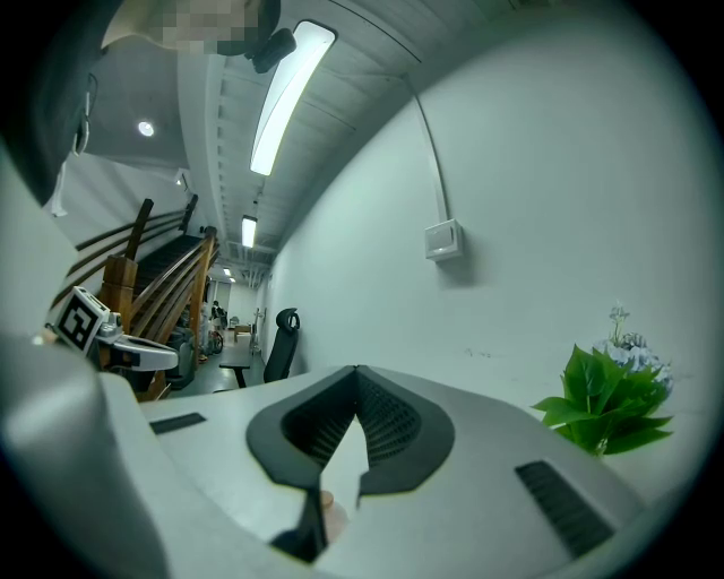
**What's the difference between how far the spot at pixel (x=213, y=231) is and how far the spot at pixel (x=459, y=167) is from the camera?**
194.8 centimeters.

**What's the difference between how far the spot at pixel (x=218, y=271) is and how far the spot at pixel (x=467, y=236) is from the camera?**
345.1 centimeters.

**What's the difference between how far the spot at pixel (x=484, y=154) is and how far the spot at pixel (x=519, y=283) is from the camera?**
6.2 centimeters.

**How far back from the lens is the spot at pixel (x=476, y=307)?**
33.8 centimeters.

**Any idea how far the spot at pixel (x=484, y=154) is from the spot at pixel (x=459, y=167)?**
8.2 centimeters.

